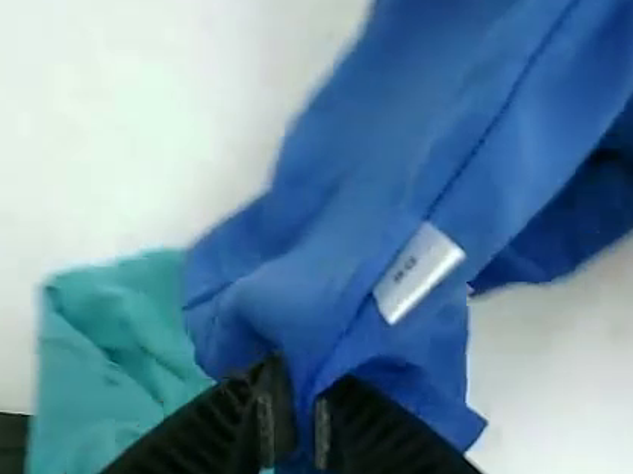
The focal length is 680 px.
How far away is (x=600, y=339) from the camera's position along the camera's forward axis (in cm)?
25.6

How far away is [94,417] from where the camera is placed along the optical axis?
30.5 cm

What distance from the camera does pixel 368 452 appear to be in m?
0.104

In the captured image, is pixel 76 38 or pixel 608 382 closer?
pixel 608 382

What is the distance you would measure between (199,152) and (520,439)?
0.178 meters

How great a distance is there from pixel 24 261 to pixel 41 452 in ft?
0.293

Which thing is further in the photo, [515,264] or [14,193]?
[14,193]

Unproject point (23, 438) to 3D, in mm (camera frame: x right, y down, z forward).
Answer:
(-139, 96, 324)

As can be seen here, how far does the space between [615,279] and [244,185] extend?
0.152 m

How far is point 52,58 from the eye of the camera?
1.029 feet

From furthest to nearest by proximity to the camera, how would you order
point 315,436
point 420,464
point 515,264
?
1. point 515,264
2. point 315,436
3. point 420,464

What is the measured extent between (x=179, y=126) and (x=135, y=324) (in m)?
0.088

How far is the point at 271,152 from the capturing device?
28.6cm

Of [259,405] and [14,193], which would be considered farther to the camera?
[14,193]

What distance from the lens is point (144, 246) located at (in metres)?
0.308

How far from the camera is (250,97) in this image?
28.7 cm

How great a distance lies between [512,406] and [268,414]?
177 mm

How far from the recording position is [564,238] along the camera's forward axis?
0.798ft

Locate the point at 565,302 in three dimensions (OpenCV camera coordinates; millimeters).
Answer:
(95, 25, 258)

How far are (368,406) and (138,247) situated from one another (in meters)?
0.214

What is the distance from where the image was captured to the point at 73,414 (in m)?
0.310

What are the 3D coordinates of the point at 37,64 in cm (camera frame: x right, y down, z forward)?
(-12.5, -7.7, 31.6)

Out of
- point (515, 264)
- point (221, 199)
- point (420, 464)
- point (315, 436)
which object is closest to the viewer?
point (420, 464)
